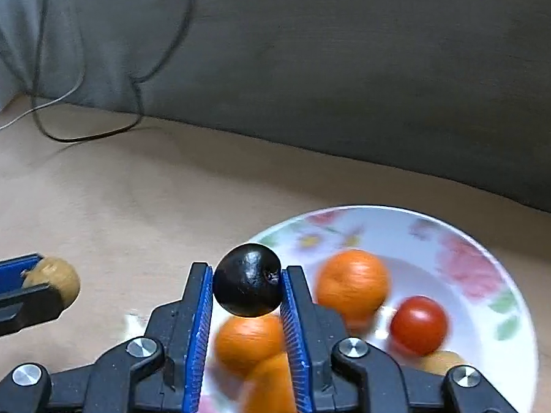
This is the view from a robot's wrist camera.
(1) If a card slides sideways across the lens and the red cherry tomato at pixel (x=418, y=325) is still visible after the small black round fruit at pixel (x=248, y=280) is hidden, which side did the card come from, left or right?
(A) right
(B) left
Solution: B
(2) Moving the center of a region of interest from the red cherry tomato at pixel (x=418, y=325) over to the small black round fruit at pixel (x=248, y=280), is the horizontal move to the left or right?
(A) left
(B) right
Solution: A
